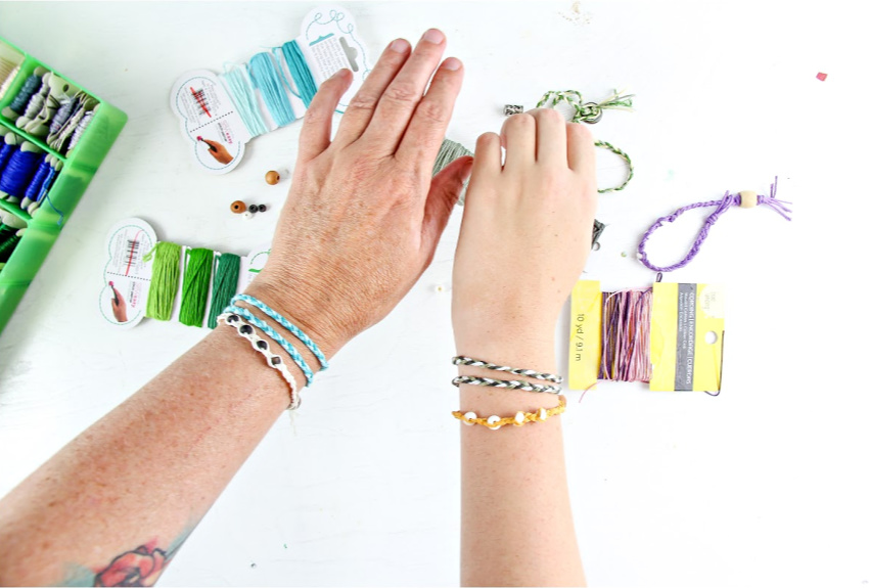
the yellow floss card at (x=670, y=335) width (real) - 3 in
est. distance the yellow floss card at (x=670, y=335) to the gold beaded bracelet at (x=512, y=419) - 7 in
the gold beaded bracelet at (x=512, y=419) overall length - 2 in
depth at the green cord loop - 16 in
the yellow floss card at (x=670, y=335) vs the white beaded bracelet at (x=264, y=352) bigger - the yellow floss card
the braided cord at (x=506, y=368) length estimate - 2 in
